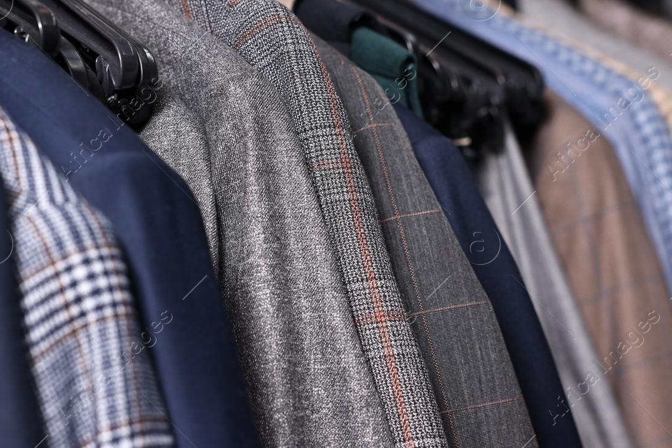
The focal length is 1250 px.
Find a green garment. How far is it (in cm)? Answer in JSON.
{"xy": [387, 66], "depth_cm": 101.0}
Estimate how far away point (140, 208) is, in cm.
74.2
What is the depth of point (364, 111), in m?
0.931
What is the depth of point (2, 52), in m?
0.788
